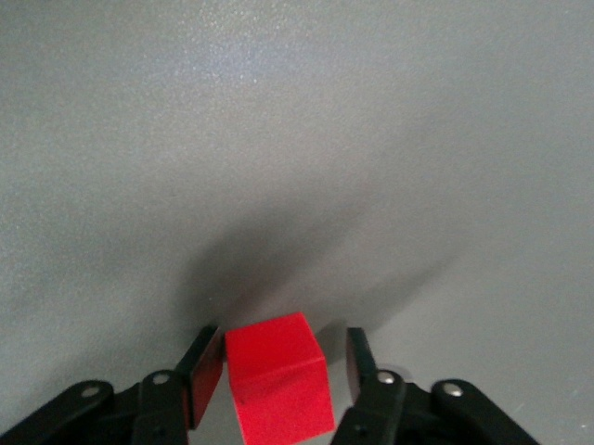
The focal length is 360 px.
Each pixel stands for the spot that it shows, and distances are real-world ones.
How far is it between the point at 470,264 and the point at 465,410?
0.300ft

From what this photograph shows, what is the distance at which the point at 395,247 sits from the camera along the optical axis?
6.32 inches

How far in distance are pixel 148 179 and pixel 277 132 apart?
50 millimetres

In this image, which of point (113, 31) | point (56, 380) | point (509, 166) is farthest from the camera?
point (509, 166)

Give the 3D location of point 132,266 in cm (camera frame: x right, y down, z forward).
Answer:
(-6.3, 1.6, 13.5)

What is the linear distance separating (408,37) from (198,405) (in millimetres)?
160

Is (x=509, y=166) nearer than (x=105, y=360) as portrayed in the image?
No

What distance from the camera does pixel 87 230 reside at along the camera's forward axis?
0.421 ft

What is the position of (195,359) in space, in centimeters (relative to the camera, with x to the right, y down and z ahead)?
(-3.8, 4.9, 12.9)

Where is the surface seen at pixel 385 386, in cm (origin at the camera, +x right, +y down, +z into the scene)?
(2.6, 5.0, 10.9)

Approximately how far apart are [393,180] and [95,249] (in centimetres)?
12.0

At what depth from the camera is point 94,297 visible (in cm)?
13.4

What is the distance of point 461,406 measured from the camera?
97 millimetres

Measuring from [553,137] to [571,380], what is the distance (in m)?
0.145

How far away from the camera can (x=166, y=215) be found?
0.439ft

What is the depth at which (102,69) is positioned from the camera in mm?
118

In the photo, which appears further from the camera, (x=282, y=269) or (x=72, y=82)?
(x=282, y=269)

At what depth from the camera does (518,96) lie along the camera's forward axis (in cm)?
15.9

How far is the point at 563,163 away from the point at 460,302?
8.4cm

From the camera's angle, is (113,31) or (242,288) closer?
(113,31)

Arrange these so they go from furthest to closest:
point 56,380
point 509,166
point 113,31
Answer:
point 509,166 > point 56,380 > point 113,31

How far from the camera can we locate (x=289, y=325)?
14.9 cm

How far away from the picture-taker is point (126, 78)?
4.74 inches
